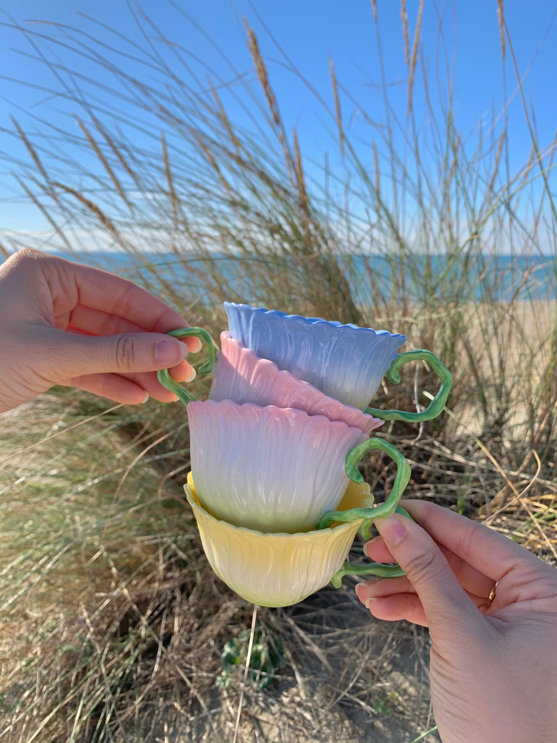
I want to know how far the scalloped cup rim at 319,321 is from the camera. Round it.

26 centimetres.

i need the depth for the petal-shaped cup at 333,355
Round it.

27 centimetres.

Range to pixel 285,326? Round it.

26 centimetres.

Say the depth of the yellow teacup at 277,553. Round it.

28 centimetres.

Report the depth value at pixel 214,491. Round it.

28 centimetres.

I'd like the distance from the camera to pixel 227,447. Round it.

28 centimetres.

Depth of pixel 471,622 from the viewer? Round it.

28 centimetres.

